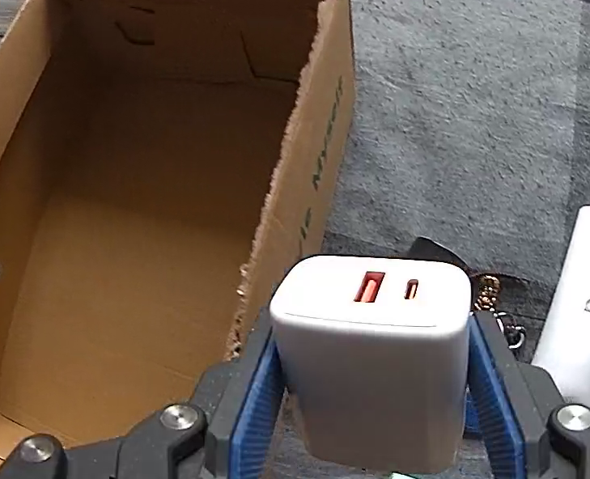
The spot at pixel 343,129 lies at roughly 30.8 cm from the camera.
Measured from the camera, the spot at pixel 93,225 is 34.0 cm away.
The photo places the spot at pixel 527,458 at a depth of 6.6 cm.
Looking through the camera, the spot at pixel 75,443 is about 29.9 cm away.
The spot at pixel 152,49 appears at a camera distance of 33.9 cm.
